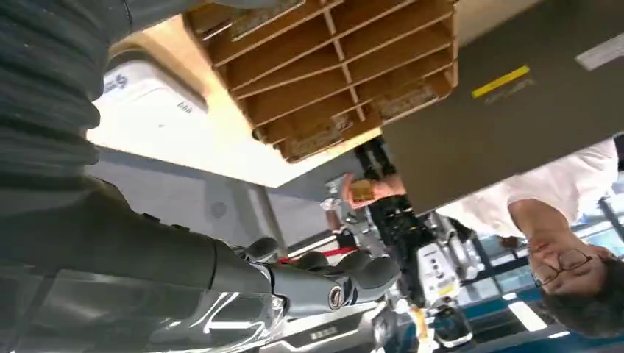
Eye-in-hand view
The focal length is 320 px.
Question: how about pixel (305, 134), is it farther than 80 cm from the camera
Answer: no

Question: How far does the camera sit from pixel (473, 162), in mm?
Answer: 423 mm from the camera.

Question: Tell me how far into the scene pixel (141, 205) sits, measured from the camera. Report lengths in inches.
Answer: That's 99.4 in.

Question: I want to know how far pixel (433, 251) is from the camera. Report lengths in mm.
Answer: Around 2129 mm.

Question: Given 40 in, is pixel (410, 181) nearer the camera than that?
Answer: yes

